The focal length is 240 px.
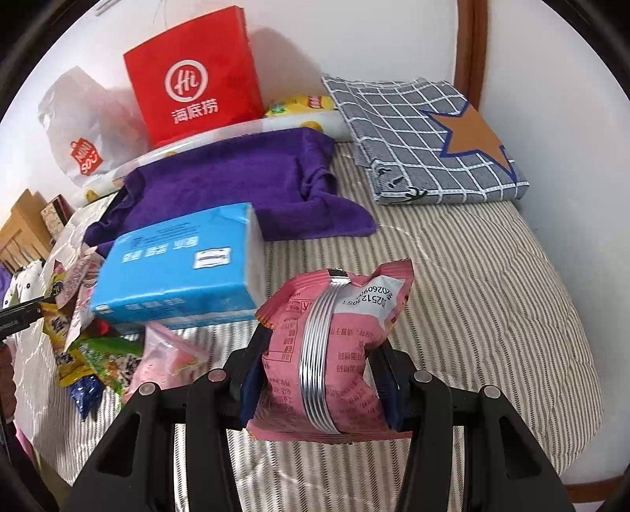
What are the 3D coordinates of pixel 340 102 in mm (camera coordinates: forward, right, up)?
(288, 29, 238)

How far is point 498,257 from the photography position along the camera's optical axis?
21.2 cm

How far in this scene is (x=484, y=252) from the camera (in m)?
0.217

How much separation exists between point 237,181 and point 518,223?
39.3 centimetres

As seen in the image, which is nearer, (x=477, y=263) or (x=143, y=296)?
(x=143, y=296)

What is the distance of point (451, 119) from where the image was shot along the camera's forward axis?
311mm

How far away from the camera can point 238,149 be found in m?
0.338

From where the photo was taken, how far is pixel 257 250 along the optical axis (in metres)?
0.190

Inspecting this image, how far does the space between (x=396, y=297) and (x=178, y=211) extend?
30.0 cm

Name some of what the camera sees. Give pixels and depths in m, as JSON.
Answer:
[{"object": "pink snack pack", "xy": [331, 351], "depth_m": 0.078}, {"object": "pink zip bag", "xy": [169, 355], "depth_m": 0.138}, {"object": "tissue pack", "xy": [177, 264], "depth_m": 0.150}]

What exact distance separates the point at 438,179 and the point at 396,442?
267mm

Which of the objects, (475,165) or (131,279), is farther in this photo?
(475,165)

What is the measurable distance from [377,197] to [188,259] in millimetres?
205

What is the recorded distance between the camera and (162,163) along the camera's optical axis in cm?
33.0

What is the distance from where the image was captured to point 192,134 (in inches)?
14.30

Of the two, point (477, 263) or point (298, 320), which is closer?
point (298, 320)

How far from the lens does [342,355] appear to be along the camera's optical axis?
0.251 feet

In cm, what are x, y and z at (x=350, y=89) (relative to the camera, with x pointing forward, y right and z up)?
(32.0, 5.1, 29.5)
